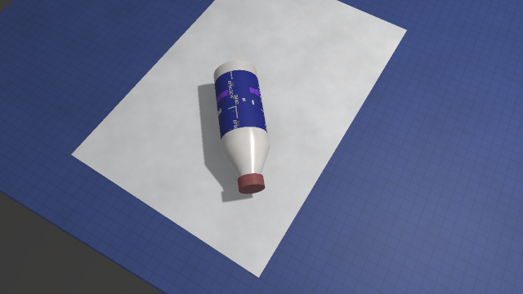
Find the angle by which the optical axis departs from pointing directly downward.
26°
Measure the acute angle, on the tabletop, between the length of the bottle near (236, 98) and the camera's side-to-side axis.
82°
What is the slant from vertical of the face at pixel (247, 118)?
78°
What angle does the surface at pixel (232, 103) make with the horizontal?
18°
